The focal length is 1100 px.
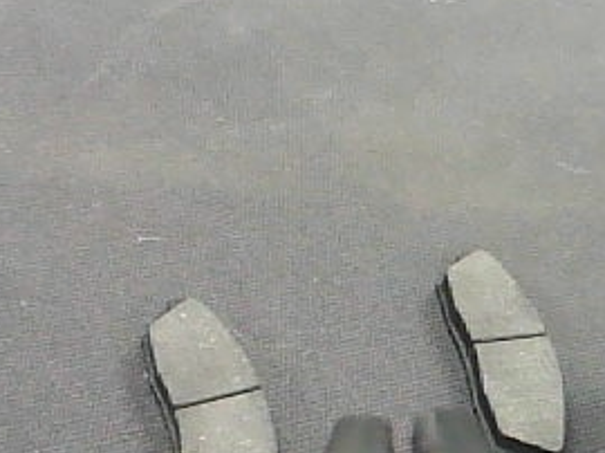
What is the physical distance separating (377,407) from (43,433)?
119 mm

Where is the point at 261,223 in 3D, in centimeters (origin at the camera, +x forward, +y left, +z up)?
(47.9, 1.8, 0.2)

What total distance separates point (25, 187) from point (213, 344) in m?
0.123

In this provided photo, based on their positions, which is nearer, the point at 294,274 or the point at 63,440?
the point at 63,440

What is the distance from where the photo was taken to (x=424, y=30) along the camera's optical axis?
60.1cm

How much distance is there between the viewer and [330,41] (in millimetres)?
584

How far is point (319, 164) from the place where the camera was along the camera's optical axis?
1.676 feet

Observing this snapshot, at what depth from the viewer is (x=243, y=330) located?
0.435 meters

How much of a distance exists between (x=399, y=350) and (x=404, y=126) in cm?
14.1

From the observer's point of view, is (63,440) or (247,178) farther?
(247,178)

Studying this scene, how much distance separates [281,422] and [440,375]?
0.217 feet

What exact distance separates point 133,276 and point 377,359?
0.339 feet

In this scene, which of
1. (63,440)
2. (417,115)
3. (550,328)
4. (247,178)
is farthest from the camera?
(417,115)

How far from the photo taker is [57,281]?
444mm

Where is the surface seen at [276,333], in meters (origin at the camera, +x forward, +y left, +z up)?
(0.437, 0.010, -0.042)

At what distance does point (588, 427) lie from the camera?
0.418 metres

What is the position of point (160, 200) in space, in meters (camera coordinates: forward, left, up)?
(0.483, 0.061, 0.011)

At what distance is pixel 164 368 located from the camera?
15.89 inches

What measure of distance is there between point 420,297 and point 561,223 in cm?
8.7

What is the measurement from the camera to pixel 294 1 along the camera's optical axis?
0.607 meters

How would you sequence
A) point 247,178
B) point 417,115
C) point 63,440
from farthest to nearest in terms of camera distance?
point 417,115 → point 247,178 → point 63,440

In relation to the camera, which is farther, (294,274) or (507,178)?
(507,178)

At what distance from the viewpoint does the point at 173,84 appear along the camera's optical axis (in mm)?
542
